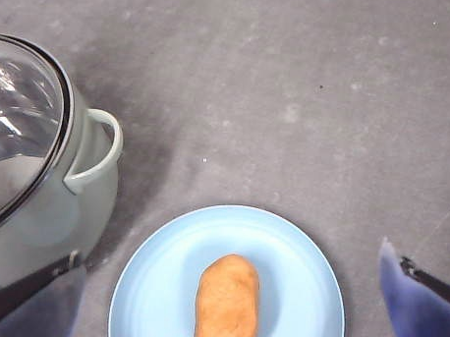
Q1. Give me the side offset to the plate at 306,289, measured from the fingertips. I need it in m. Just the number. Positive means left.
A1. -0.06

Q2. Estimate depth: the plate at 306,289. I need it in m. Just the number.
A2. 0.40

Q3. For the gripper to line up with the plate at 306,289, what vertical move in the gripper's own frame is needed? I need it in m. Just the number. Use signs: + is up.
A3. -0.16

